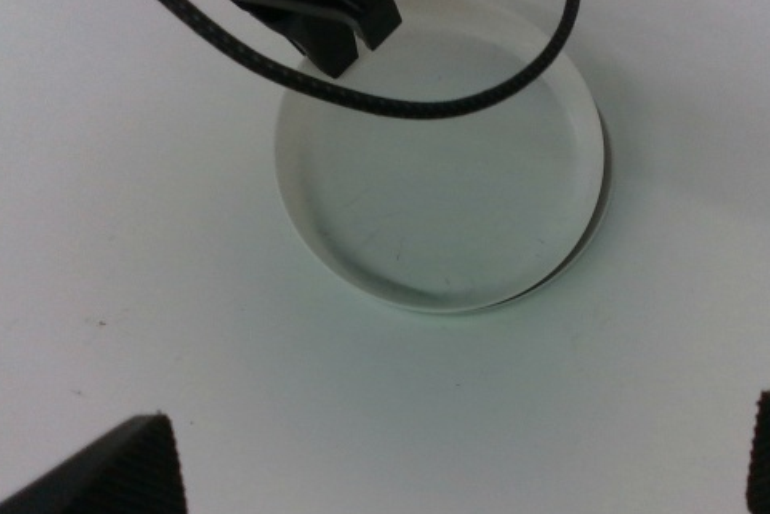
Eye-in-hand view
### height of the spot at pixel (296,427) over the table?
0.0cm

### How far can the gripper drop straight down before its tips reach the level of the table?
26.8cm

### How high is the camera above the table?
39.0cm

